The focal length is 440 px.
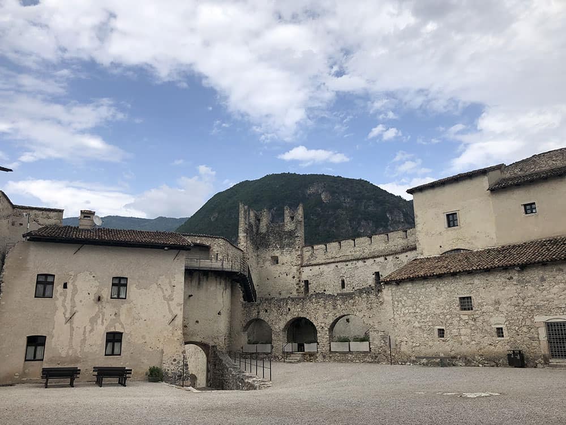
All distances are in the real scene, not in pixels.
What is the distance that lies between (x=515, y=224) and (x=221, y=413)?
2075 cm

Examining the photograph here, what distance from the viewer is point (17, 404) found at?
43.2ft

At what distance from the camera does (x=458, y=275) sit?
2317cm

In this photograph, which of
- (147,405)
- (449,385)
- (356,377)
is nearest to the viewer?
(147,405)

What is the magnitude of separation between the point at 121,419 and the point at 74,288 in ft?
52.1

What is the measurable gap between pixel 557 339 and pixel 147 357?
2043 cm

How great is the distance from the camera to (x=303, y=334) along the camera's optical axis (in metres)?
38.4

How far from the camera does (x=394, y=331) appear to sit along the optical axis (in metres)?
25.3

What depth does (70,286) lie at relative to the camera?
2395cm

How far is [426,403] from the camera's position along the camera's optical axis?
443 inches

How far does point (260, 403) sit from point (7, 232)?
2176 centimetres

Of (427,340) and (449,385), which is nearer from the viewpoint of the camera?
(449,385)

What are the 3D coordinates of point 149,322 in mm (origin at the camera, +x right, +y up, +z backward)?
(-7566, -6248, -24922)

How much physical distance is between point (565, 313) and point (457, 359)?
5.47 m

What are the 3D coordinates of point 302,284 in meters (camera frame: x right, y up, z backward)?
(1.94, -7.12, -43.66)

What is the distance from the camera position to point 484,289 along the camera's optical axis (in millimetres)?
22078

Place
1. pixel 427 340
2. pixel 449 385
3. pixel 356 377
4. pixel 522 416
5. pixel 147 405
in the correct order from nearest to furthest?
pixel 522 416, pixel 147 405, pixel 449 385, pixel 356 377, pixel 427 340

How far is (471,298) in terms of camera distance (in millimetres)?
22516

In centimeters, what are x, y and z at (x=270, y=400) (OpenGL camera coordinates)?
(-36, -558, -1302)

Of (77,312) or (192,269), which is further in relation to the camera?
(192,269)

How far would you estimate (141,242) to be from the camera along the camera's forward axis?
25.4m

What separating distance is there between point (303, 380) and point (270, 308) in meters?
12.6
